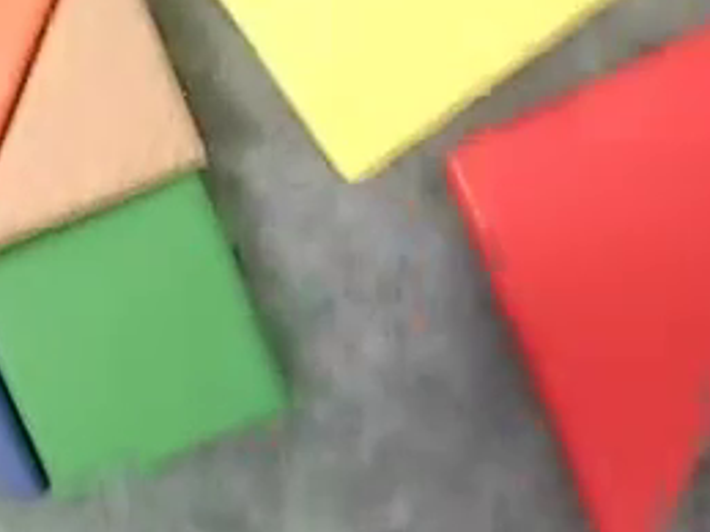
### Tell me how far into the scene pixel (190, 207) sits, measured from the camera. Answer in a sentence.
The depth of pixel (190, 207) is 17.0 centimeters.

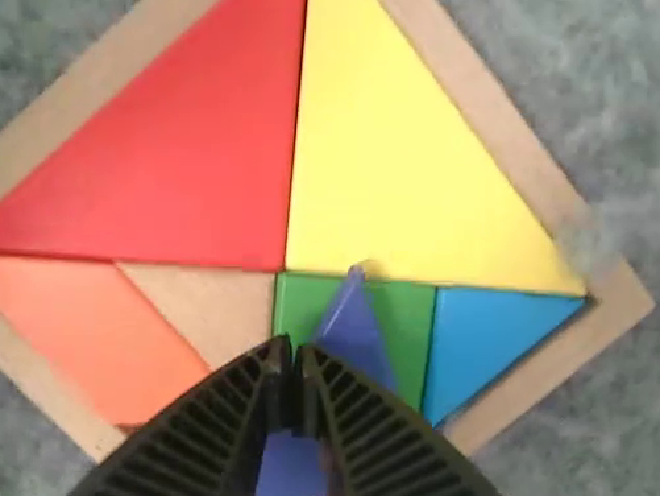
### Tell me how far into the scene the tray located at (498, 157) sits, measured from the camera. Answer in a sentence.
The depth of the tray located at (498, 157) is 13.1 centimeters.

